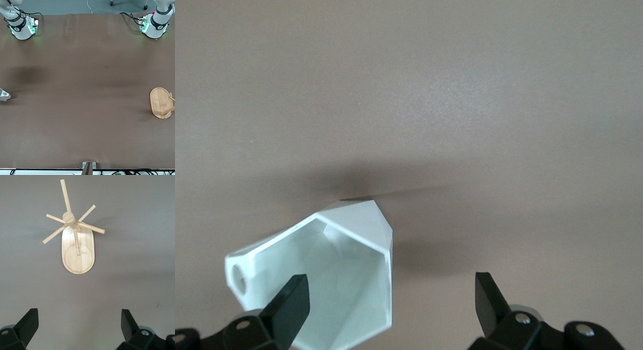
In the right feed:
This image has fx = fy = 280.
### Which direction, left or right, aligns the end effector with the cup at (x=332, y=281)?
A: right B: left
B: left

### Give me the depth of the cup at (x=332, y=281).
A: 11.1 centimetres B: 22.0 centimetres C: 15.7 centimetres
B: 22.0 centimetres

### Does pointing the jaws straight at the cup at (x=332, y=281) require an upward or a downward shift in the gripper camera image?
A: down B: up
A: down

